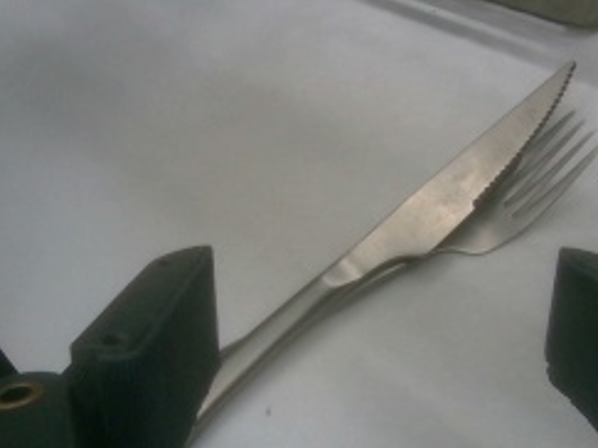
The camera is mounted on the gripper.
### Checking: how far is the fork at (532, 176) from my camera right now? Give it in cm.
Around 20.3 cm.

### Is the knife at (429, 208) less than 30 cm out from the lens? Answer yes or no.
Yes

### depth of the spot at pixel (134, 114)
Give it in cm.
Around 28.8 cm.

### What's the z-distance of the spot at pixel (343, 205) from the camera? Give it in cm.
22.2 cm.

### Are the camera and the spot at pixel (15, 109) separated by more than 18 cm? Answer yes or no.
Yes

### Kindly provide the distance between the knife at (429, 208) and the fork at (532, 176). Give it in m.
It comes to 0.046 m.

